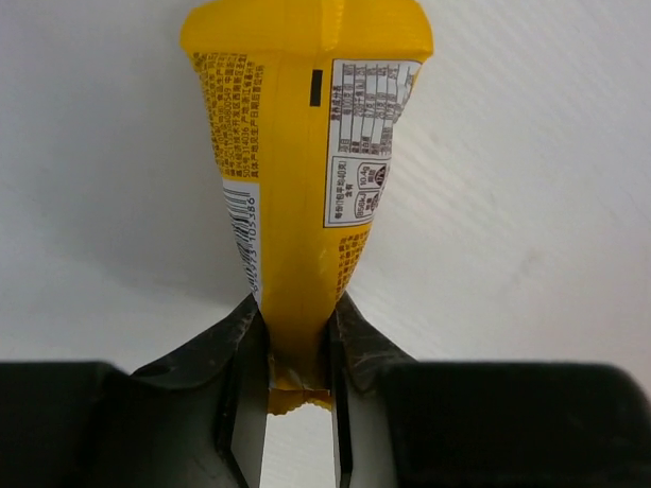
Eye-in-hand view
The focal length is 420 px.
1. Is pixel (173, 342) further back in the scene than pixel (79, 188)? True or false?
true
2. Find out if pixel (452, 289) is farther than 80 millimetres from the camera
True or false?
true
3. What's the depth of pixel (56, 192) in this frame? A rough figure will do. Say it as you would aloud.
one hundred twenty-seven millimetres
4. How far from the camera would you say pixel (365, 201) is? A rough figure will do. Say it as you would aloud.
one hundred nine millimetres
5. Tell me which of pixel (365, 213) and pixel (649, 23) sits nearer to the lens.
pixel (365, 213)
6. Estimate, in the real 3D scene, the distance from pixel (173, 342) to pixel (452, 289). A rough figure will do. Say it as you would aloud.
one hundred eleven millimetres
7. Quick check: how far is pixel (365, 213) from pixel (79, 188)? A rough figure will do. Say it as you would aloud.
ninety millimetres
